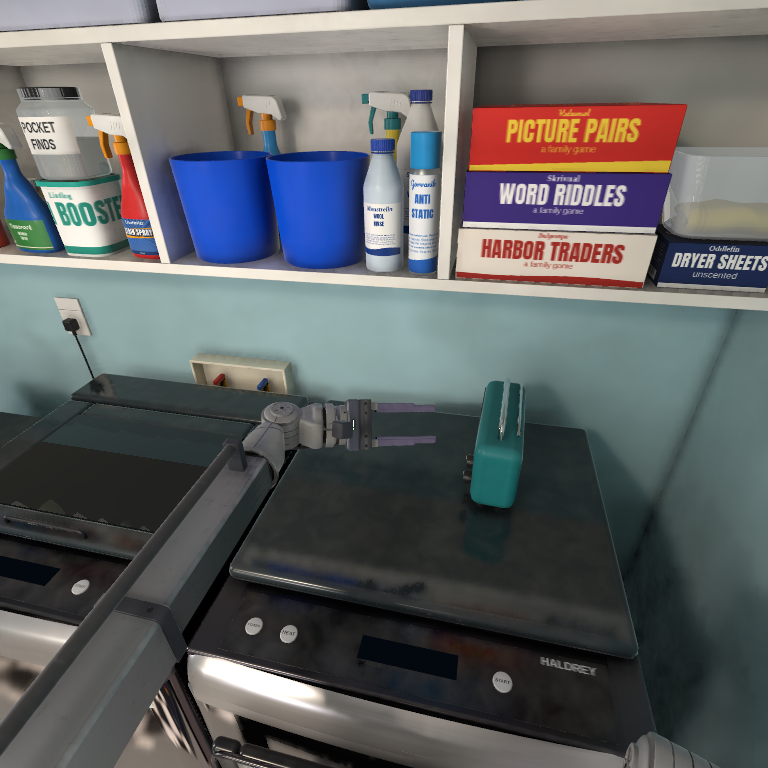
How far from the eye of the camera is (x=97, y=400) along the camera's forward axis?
1.262 meters

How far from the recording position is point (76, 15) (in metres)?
0.679

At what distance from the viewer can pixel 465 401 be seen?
1255mm

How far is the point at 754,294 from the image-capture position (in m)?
0.682

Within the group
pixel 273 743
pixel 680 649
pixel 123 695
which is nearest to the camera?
pixel 123 695

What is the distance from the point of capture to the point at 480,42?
778 mm

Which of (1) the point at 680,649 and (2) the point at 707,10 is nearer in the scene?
(2) the point at 707,10

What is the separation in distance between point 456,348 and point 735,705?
0.895 meters

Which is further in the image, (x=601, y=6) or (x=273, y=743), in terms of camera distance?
(x=273, y=743)

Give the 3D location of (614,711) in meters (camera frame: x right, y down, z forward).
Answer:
(0.317, 0.450, 0.627)

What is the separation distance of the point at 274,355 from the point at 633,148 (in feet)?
3.235

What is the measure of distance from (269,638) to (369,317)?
0.754m

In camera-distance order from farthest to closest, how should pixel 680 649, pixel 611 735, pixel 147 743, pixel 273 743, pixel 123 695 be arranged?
pixel 680 649 > pixel 147 743 > pixel 273 743 > pixel 611 735 > pixel 123 695

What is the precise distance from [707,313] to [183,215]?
3.665 ft

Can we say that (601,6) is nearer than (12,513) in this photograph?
Yes

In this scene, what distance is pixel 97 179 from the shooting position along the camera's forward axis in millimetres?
855

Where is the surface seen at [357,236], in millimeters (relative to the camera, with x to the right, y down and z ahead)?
(-47, -264, 815)

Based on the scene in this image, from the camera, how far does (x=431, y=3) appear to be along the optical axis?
0.592 metres

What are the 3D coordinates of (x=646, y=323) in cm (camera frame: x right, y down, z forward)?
(59.8, -13.8, 103.8)

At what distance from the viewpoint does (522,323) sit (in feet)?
3.620

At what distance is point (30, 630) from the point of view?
75.0 cm

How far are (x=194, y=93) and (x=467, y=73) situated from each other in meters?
0.533

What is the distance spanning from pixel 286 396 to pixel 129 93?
0.734m
